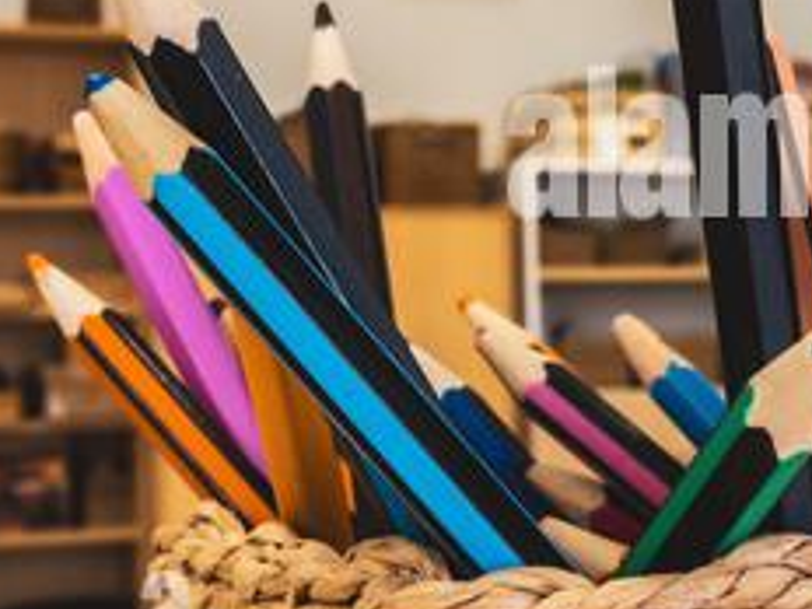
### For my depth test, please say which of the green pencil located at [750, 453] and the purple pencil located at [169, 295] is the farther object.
I'd go with the purple pencil.

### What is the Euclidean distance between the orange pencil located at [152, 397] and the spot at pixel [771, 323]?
approx 117 mm

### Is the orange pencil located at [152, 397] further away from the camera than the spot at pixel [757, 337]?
Yes.

